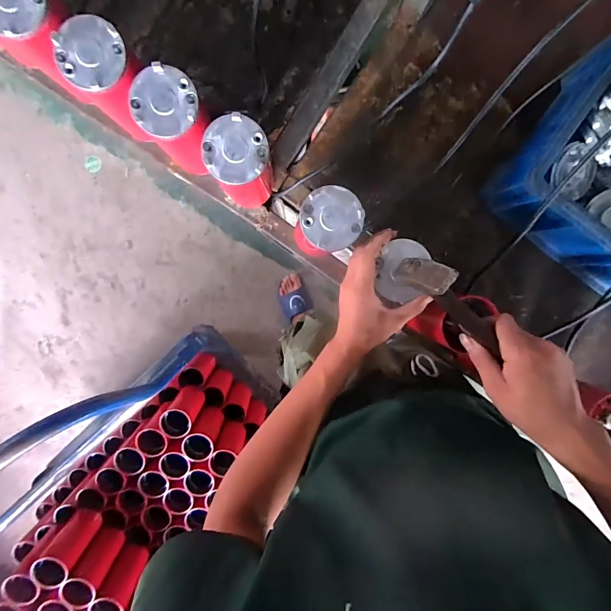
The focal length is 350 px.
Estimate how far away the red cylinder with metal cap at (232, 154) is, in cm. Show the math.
Edges: (238, 112), (238, 206)
True span ≈ 13.0 cm
Apparent span = 206 − 112 = 94 px
Depth = focal length × true span ÷ apparent span = 350 × 13.0 ÷ 94 = 48.4 cm
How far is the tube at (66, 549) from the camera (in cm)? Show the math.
Edges: (97, 512), (38, 586)
True span ≈ 22.6 cm
Apparent span = √((97 − 38)² + (586 − 512)²) = 95 px
Depth = focal length × true span ÷ apparent span = 350 × 22.6 ÷ 95 = 83.3 cm
